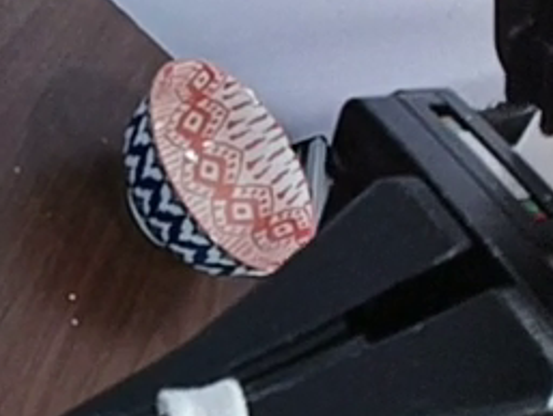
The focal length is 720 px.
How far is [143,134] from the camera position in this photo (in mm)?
317

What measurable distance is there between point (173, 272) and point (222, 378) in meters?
0.275

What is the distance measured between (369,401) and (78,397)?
22.0cm

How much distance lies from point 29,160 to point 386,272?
25.3 cm

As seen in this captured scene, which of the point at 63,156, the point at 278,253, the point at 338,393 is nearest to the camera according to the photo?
the point at 338,393

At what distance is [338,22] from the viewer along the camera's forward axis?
50.8 centimetres

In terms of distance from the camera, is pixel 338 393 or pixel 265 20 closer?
pixel 338 393

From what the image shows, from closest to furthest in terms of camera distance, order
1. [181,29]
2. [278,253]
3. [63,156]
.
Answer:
1. [63,156]
2. [278,253]
3. [181,29]

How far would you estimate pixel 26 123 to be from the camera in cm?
32.9

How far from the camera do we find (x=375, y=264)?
107mm

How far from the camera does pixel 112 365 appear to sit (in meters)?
0.306

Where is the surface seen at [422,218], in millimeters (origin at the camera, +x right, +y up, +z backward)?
(23, -2, -111)

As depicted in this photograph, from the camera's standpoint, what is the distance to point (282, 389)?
3.67 inches

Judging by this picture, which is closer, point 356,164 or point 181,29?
point 356,164

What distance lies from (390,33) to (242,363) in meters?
0.450

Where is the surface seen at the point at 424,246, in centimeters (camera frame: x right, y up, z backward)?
(2.2, -0.6, -10.8)

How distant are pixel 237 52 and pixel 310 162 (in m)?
0.100

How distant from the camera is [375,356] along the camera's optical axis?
96mm

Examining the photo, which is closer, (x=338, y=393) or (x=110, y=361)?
(x=338, y=393)

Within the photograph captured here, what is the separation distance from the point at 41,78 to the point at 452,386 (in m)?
0.310

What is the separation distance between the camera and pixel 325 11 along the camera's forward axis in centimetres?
50.3

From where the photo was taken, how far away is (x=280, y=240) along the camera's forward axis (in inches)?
14.91

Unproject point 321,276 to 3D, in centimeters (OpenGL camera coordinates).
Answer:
(0.7, -1.0, -10.6)
